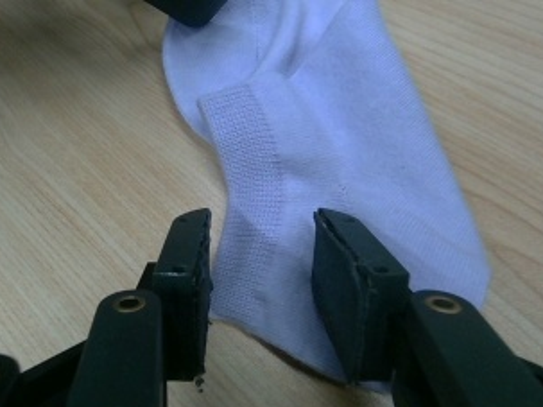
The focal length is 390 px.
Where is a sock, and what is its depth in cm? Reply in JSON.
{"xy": [296, 94], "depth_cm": 11.5}
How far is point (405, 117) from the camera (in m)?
0.096
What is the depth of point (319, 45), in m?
0.133
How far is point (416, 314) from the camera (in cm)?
6.3
